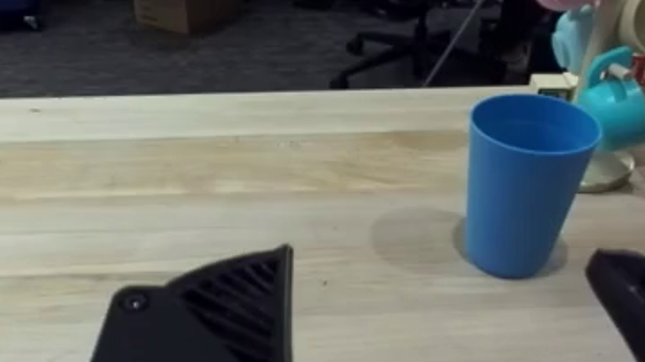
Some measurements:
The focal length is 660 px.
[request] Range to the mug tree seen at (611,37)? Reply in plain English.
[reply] The camera is separated from the mug tree seen at (611,37) by 49.4 centimeters.
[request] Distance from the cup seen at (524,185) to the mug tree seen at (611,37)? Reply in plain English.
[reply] The cup seen at (524,185) lies at a distance from the mug tree seen at (611,37) of about 17.8 centimeters.
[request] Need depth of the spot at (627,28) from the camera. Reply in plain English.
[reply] The spot at (627,28) appears at a camera distance of 48.1 centimeters.
